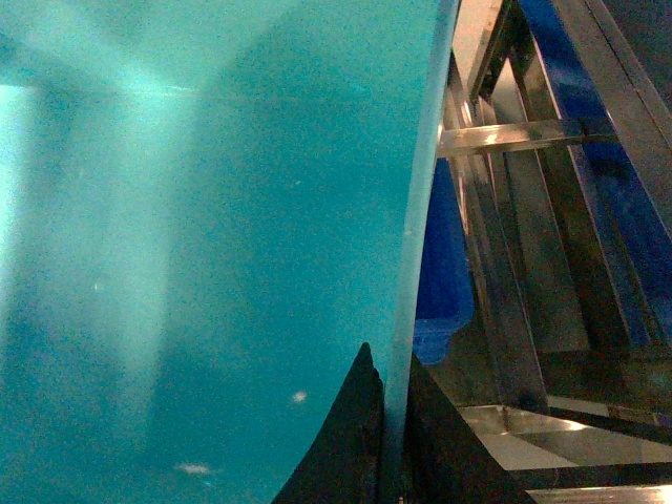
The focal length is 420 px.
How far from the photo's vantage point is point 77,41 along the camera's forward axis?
0.600ft

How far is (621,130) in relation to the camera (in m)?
0.346

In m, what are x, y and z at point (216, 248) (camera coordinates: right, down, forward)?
(-0.061, -0.005, 0.195)

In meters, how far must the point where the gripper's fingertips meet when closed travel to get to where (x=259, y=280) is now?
0.101

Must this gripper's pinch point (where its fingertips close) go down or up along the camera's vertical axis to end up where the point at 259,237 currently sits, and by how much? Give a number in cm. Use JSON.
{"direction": "up", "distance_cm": 3.3}

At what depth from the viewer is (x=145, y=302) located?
0.196 metres

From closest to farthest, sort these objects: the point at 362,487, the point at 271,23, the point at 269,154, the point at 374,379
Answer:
the point at 362,487 < the point at 374,379 < the point at 271,23 < the point at 269,154

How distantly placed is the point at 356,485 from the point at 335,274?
4.83 inches

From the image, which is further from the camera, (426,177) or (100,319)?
(100,319)

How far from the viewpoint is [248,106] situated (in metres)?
0.207

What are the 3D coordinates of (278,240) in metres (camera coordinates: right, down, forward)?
(-0.031, -0.009, 0.191)

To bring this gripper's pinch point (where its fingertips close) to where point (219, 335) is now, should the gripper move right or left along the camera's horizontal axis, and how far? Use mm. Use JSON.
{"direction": "left", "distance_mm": 66}

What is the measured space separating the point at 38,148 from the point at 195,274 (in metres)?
0.110

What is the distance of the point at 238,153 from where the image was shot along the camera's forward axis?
20.3cm

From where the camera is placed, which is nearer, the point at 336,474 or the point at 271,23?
the point at 336,474

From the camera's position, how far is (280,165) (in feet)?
0.652

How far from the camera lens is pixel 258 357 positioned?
0.596 ft

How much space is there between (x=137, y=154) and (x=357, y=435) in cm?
19.3

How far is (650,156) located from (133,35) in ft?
1.135

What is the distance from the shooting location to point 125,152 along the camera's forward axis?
21.0 centimetres

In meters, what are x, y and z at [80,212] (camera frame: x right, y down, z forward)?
(-0.132, -0.023, 0.206)

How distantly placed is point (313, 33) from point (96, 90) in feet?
0.432

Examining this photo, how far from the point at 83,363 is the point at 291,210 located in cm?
11.9

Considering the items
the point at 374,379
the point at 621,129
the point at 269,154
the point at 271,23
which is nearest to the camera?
the point at 374,379

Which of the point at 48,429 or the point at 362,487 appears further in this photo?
the point at 48,429

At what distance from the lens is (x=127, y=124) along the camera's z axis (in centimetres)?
21.3

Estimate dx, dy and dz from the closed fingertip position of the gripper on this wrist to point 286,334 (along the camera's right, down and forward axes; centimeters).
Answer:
(-3.6, 0.9, 8.0)
